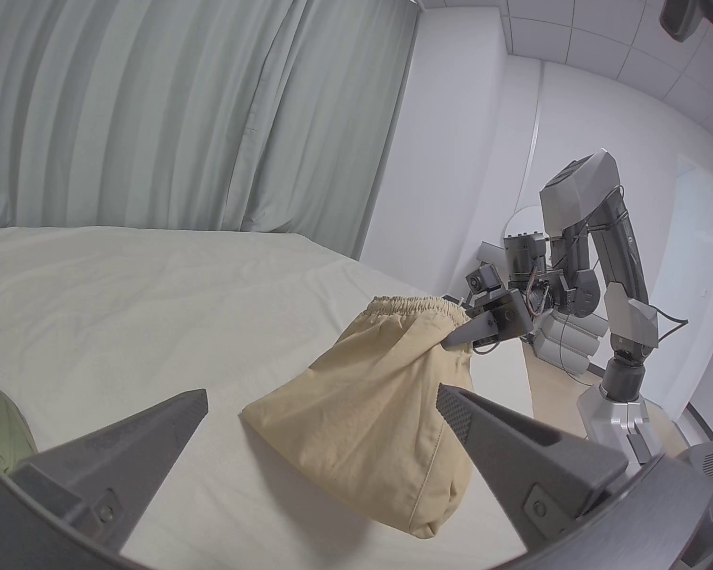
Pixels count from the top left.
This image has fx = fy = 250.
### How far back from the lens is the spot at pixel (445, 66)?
Around 1.73 m.

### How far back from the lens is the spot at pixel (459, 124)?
Around 1.86 m.

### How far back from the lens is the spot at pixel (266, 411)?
Around 0.26 m.

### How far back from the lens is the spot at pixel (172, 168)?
Around 0.82 m.

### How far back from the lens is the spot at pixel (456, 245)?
Around 2.23 m.

